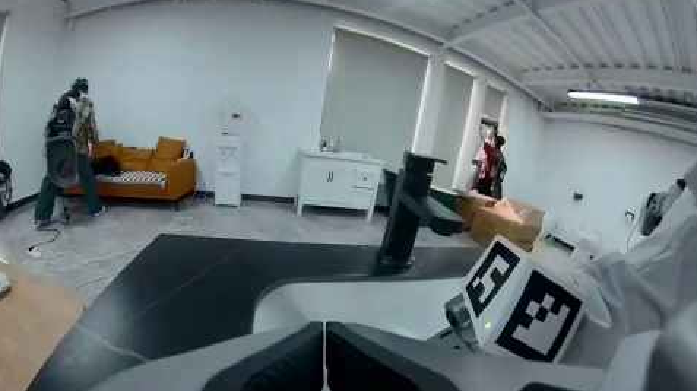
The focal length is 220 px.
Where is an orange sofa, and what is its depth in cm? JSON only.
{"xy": [139, 168], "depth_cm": 220.6}
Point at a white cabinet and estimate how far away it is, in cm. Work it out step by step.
Position in the image: (344, 181)
Endpoints: (337, 208), (342, 153)
Size in the image = √((342 − 337)² + (208 − 153)²) = 55 px
True size ≈ 65.7 cm
Distance from the camera = focal length × true size / size in the image = 220 × 65.7 / 55 = 262.8 cm
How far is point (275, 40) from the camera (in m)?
2.25
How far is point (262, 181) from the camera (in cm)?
282.0
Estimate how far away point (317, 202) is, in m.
2.57
